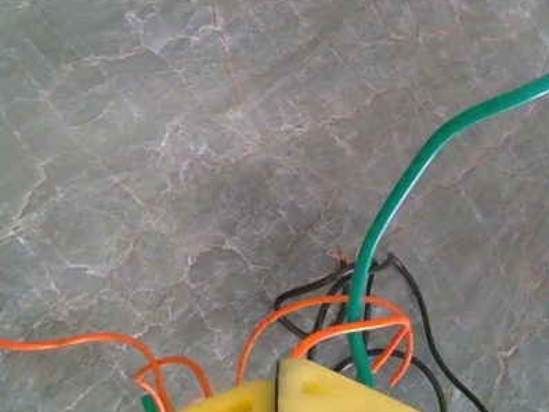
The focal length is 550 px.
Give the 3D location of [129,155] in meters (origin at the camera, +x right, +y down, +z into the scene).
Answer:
(-0.051, -0.018, 0.190)

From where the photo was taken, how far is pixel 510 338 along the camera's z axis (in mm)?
273

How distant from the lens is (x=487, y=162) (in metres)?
0.279

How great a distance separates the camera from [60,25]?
18.2 cm

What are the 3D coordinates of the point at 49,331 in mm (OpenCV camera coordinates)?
(-71, 39, 171)

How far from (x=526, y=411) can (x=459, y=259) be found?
86mm

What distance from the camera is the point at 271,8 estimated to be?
22.5 cm

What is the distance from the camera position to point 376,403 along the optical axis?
0.254ft

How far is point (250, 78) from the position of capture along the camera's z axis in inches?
8.53

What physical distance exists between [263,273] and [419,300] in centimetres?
7.9

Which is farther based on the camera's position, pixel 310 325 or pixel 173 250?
pixel 310 325

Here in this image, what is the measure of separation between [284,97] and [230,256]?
0.069 m

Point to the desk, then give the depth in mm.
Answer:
(112,65), 190 mm

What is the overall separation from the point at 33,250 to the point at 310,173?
0.360 ft

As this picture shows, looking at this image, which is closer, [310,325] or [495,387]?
[310,325]

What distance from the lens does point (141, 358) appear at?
0.185m

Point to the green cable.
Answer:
(387, 217)

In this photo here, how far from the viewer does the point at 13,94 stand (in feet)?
0.568

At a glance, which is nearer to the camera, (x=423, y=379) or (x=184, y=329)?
(x=184, y=329)
